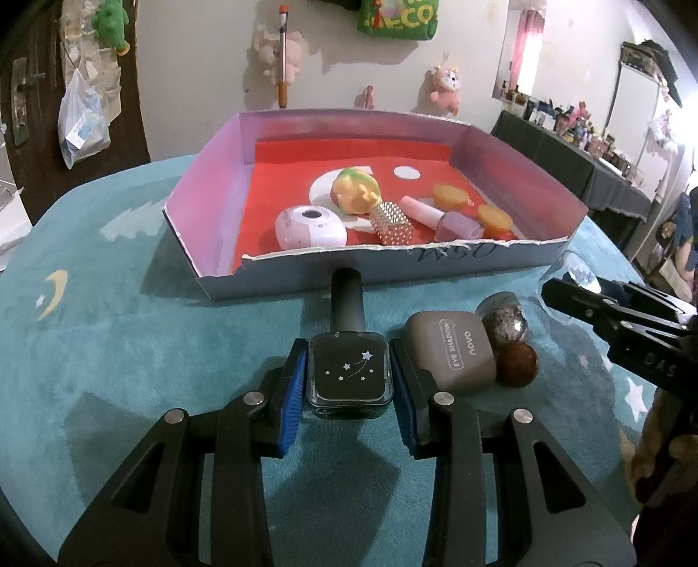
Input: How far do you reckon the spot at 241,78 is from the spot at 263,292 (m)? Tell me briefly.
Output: The distance is about 1.172 m.
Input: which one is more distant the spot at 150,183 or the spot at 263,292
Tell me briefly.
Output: My answer is the spot at 150,183.
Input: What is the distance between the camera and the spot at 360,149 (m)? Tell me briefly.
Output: Around 0.304 m.
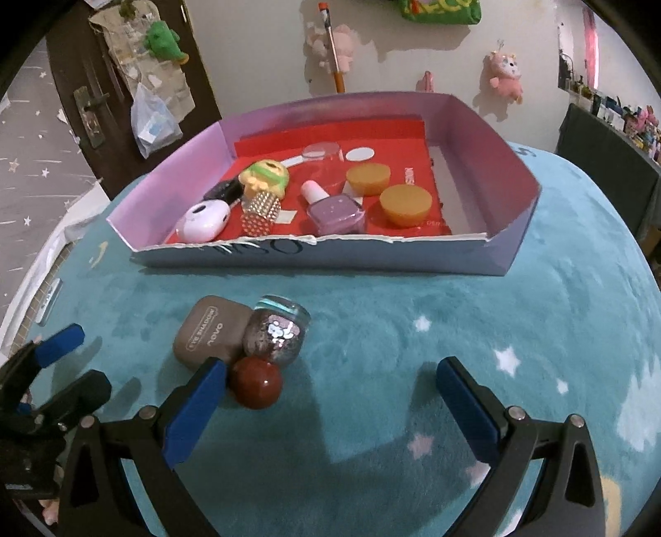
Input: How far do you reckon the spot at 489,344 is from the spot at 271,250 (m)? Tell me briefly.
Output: The distance is about 0.133 m.
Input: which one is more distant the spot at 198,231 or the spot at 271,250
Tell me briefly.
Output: My answer is the spot at 198,231.
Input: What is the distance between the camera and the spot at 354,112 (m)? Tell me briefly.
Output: Around 0.252 m.
